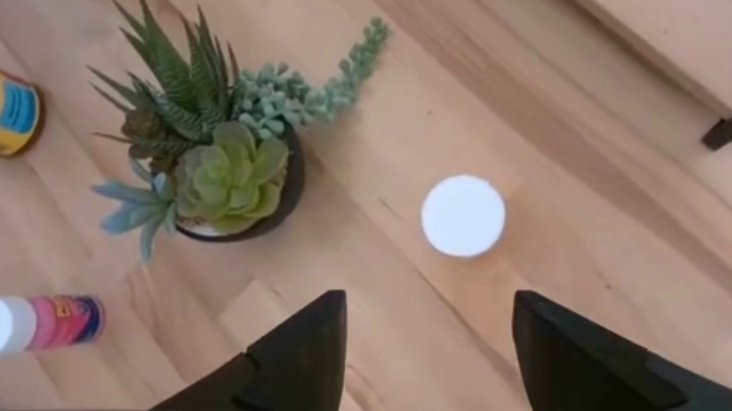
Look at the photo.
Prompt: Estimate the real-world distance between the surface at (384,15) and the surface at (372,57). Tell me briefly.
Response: Roughly 0.036m.

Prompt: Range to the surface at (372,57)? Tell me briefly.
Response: Close to 0.361m.

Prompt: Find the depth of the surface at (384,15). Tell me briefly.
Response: About 0.368m from the camera.

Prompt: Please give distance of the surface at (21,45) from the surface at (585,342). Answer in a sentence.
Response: I'd say 0.546m.

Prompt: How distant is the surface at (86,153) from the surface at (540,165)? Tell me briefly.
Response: Estimated: 0.367m.

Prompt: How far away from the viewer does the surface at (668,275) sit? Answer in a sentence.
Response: It's roughly 0.289m from the lens.

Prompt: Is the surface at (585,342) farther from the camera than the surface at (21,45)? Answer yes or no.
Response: No.

